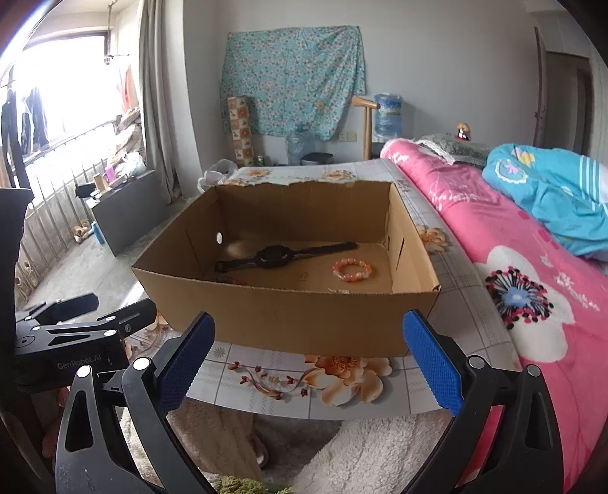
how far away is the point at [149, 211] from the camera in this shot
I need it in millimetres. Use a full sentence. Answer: The camera is separated from the point at [149, 211] by 1420mm.
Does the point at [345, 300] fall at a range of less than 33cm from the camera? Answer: Yes.
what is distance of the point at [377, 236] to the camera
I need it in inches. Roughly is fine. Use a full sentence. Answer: The point at [377, 236] is at a depth of 15in.
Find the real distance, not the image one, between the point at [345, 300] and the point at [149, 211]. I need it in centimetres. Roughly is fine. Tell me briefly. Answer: Straight-line distance, the point at [345, 300] to the point at [149, 211]: 172cm.
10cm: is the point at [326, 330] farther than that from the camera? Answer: Yes.
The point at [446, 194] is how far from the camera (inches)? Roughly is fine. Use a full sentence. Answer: The point at [446, 194] appears at a camera distance of 19in.
